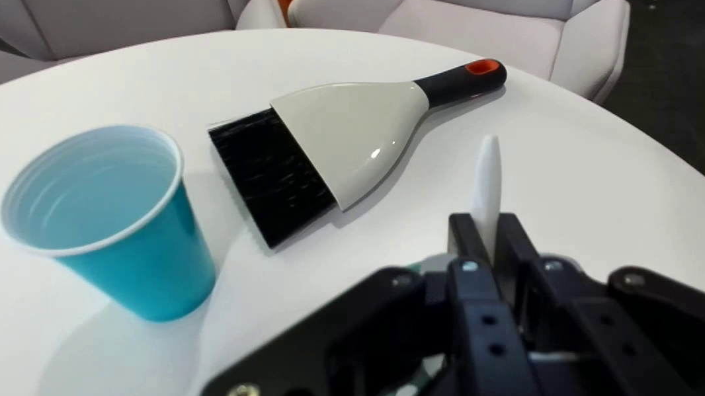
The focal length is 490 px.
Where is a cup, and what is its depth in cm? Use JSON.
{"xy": [96, 212], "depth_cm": 31.9}
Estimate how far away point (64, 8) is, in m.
1.013
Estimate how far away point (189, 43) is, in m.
0.560
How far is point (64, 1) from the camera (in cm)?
100.3
